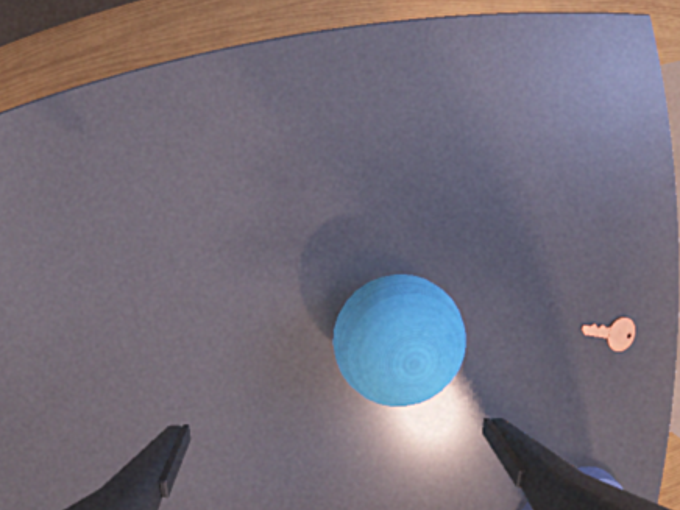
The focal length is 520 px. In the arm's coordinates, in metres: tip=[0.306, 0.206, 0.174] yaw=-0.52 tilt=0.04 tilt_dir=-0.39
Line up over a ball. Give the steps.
Ball: at (400, 340)
Spot straight below the gripper: (311, 305)
Gap right in the picture ≈ 0.036 m
Gap up in the picture ≈ 0.000 m
Picture right, in the arm's axes = (cos(yaw), sin(yaw)) = (cos(-0.52), sin(-0.52)) = (0.868, -0.497)
Picture up, in the arm's axes = (-sin(yaw), cos(yaw)) = (0.497, 0.868)
Move = gap right × picture right + gap up × picture up = 0.036 × (0.868, -0.497) + 0.000 × (0.497, 0.868) = (0.031, -0.018) m
Target = tip + move = (0.306, 0.206) + (0.031, -0.018) = (0.337, 0.188) m
Length of the move = √(0.031² + (-0.018)²) = 0.036 m
Lined up to begin with (within 0.02 m)? 0.036 ≥ 0.02, so no
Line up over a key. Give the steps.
Key: at (613, 332)
Spot straight below the gripper: (311, 305)
Gap right in the picture ≈ 0.196 m
Gap up in the picture ≈ -0.023 m
Picture right, in the arm's axes = (cos(yaw), sin(yaw)) = (cos(-0.52), sin(-0.52)) = (0.868, -0.497)
Picture up, in the arm's axes = (-sin(yaw), cos(yaw)) = (0.497, 0.868)
Move = gap right × picture right + gap up × picture up = 0.196 × (0.868, -0.497) + (-0.023) × (0.497, 0.868) = (0.159, -0.117) m
Target = tip + move = (0.306, 0.206) + (0.159, -0.117) = (0.465, 0.089) m
Length of the move = √(0.159² + (-0.117)²) = 0.197 m
Lined up to begin with (within 0.02 m)? 0.197 ≥ 0.02, so no
